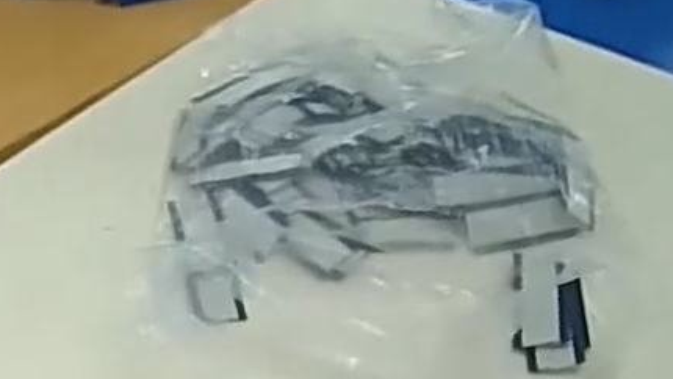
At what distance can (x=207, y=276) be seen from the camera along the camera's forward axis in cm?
50.3

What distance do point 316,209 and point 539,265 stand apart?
115mm

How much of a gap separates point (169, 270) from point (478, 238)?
0.515 ft

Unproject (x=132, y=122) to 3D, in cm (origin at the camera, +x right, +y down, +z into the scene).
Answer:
(-11.9, -3.8, 60.2)

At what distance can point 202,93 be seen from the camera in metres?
0.618

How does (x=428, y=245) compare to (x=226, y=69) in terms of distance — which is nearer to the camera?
(x=428, y=245)

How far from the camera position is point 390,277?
0.507 meters

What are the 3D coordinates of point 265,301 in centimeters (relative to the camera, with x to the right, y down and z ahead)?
(-3.5, 5.4, 49.5)

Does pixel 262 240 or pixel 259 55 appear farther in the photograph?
pixel 259 55

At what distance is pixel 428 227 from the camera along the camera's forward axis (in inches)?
21.11

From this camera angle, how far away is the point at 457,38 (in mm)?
592

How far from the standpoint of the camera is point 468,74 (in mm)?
584

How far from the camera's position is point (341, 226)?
0.521 meters

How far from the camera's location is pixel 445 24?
60.2cm

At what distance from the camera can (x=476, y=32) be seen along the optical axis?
1.931 ft

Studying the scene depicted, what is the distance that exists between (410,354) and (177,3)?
0.363 metres

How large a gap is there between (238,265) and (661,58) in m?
0.445

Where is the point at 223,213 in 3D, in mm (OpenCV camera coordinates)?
(-59, 13, 529)

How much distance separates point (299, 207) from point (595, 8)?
0.420 metres

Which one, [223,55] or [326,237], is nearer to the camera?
[326,237]

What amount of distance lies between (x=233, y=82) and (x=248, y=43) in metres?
0.039
